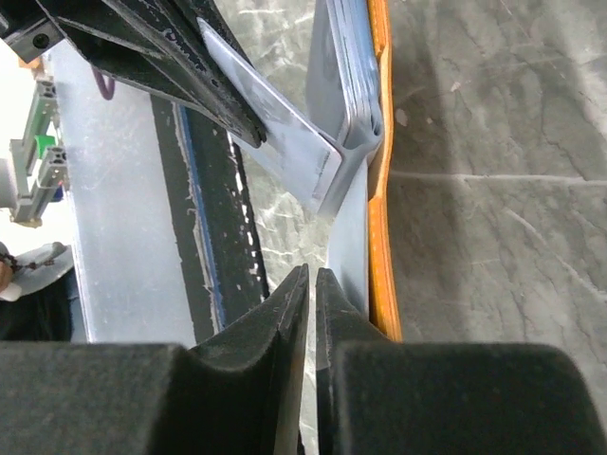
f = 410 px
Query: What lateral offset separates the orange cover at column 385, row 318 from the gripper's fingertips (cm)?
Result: right: 2.0 centimeters
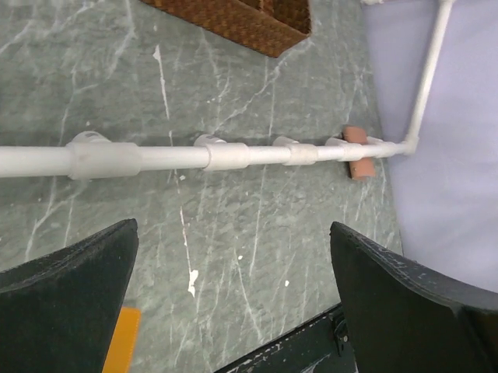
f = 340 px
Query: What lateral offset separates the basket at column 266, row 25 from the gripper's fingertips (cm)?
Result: right: 3.2 centimeters
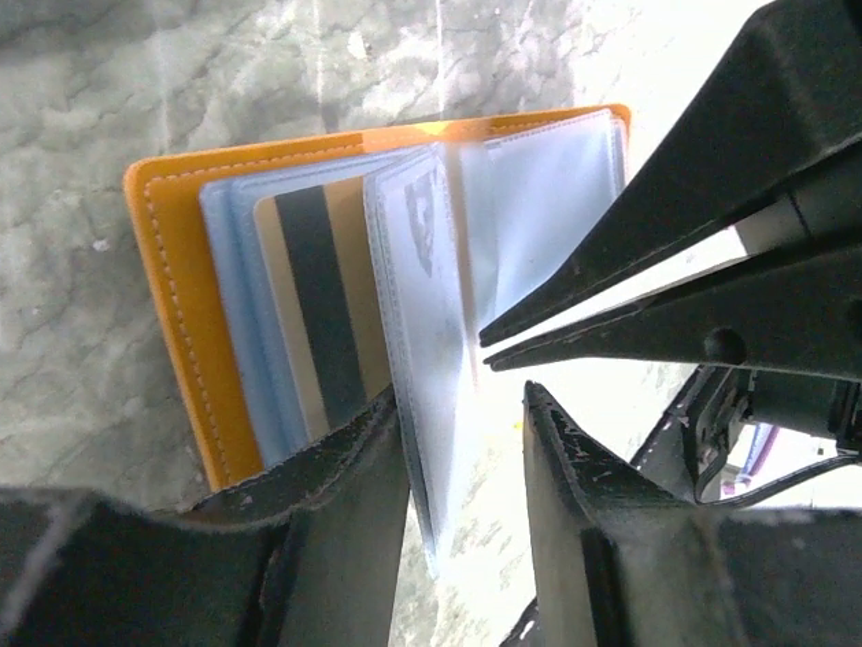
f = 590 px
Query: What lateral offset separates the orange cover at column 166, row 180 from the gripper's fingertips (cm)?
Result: left: 5.4 centimeters
